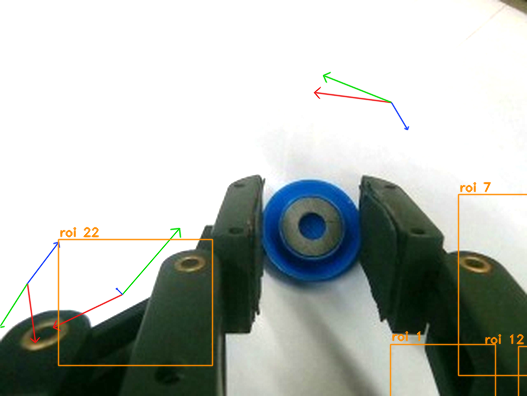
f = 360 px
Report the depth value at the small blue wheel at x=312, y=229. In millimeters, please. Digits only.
93

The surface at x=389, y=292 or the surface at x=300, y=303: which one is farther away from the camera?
surface at x=300, y=303

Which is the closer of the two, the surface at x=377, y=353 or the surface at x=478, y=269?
surface at x=478, y=269

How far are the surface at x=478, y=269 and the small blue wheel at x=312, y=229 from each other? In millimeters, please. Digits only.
40

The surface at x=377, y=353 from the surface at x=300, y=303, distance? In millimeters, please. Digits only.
25

